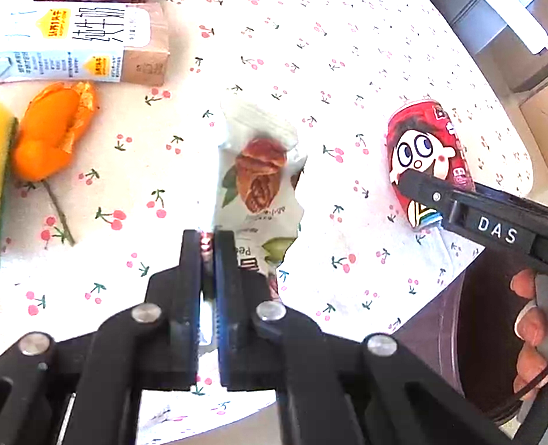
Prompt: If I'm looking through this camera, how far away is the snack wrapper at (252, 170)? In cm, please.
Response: 11.5 cm

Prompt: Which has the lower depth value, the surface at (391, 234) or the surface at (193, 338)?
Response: the surface at (193, 338)

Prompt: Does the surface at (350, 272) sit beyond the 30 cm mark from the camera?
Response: no

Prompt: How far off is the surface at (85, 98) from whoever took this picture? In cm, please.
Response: 18.5 cm

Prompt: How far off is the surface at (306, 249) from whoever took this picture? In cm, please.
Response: 21.1 cm

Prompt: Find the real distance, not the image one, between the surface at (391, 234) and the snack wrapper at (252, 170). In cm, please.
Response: 15.6 cm

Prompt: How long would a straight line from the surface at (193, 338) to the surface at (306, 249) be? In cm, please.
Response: 14.2 cm

